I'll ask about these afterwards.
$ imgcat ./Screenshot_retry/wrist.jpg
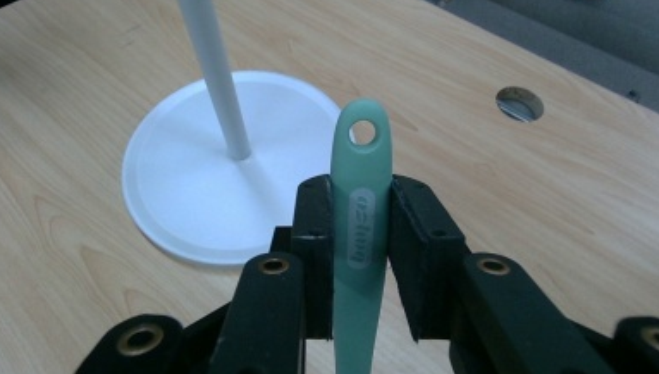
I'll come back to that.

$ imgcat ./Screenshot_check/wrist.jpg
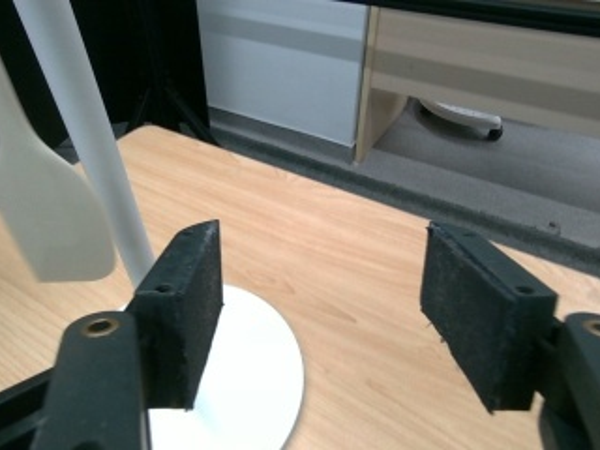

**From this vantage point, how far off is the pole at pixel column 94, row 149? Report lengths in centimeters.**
Seen from the camera, the pole at pixel column 94, row 149 lies at a depth of 18 cm.

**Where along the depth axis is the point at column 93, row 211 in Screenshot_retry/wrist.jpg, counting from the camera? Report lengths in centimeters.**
The distance between the lens and the point at column 93, row 211 in Screenshot_retry/wrist.jpg is 31 cm.

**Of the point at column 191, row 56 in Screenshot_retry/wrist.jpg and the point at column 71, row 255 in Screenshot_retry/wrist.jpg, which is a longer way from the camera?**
Between the point at column 191, row 56 in Screenshot_retry/wrist.jpg and the point at column 71, row 255 in Screenshot_retry/wrist.jpg, the object deeper in the scene is the point at column 191, row 56 in Screenshot_retry/wrist.jpg.

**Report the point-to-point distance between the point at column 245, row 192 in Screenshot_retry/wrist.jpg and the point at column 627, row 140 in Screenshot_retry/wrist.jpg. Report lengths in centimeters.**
The actual distance between the point at column 245, row 192 in Screenshot_retry/wrist.jpg and the point at column 627, row 140 in Screenshot_retry/wrist.jpg is close to 37 cm.

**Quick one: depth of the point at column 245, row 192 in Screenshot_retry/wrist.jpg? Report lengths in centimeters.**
In camera coordinates, the point at column 245, row 192 in Screenshot_retry/wrist.jpg has a depth of 31 cm.

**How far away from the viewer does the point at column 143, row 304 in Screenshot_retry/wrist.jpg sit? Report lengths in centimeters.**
The depth of the point at column 143, row 304 in Screenshot_retry/wrist.jpg is 28 cm.

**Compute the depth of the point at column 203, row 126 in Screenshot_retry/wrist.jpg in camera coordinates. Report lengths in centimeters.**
The point at column 203, row 126 in Screenshot_retry/wrist.jpg appears at a camera distance of 35 cm.

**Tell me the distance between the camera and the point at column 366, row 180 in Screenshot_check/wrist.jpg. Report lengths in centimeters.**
The camera sees the point at column 366, row 180 in Screenshot_check/wrist.jpg at a depth of 163 cm.

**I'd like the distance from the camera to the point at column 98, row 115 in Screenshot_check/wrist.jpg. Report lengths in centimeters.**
The distance from the camera to the point at column 98, row 115 in Screenshot_check/wrist.jpg comes out to 18 cm.

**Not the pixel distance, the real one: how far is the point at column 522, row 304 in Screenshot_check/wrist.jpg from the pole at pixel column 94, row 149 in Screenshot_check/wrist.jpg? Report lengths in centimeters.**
Between the point at column 522, row 304 in Screenshot_check/wrist.jpg and the pole at pixel column 94, row 149 in Screenshot_check/wrist.jpg, the distance is 18 cm.

